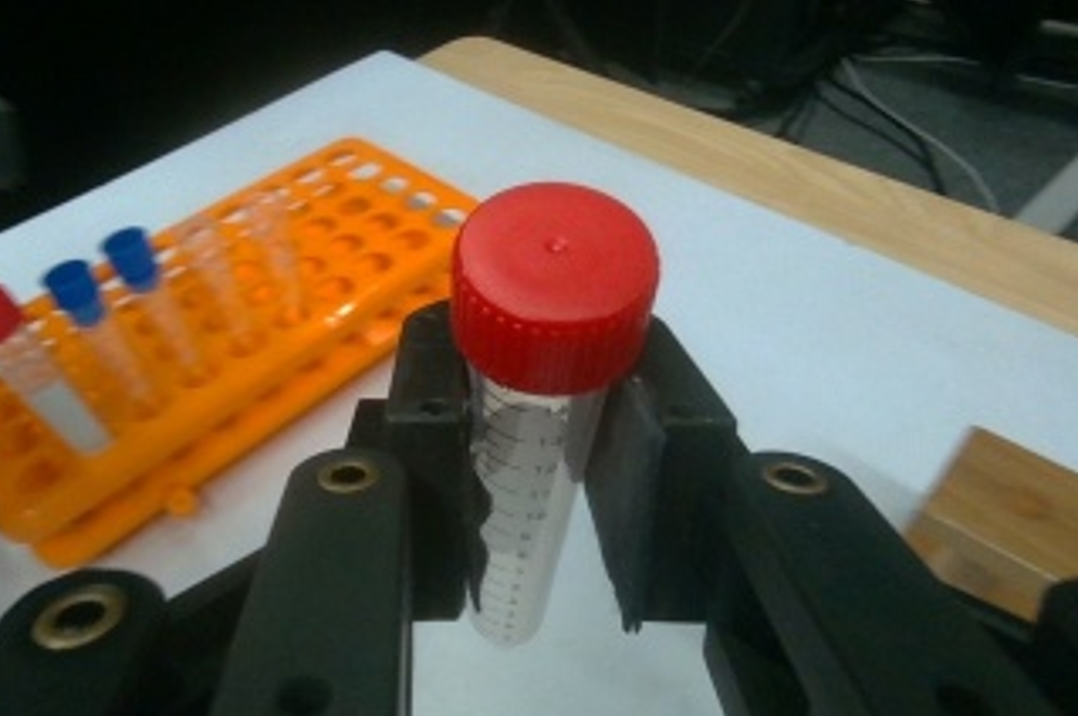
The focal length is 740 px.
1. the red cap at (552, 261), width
approximately 2.0 cm
